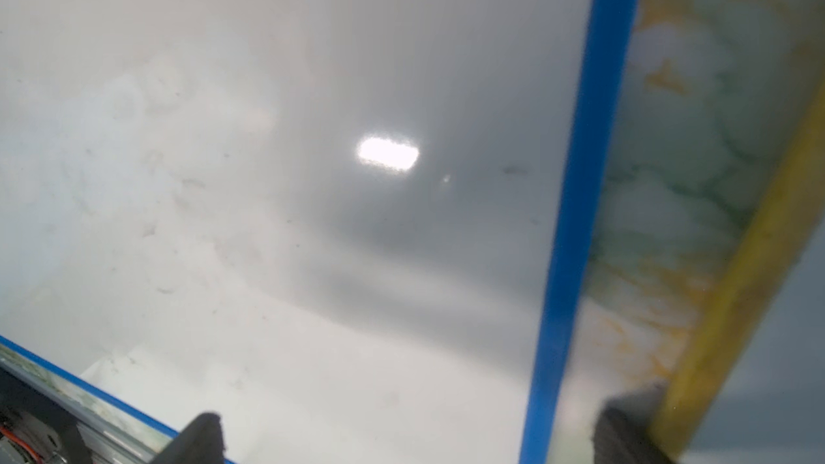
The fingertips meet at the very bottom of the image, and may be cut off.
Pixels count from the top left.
Compute the up-down displacement of the whiteboard at column 214, row 40 from the gripper's pointing axis in the tool frame.
a: down 7.3 cm
b: up 7.3 cm
b
How far to the side of the end effector does the whiteboard at column 214, row 40 lie?
a: right 3.8 cm
b: left 3.8 cm
b
How much farther forward along the gripper's pointing direction is the whiteboard at column 214, row 40 than the fingertips?
a: 3.4 cm
b: 12.5 cm
c: 6.5 cm
a
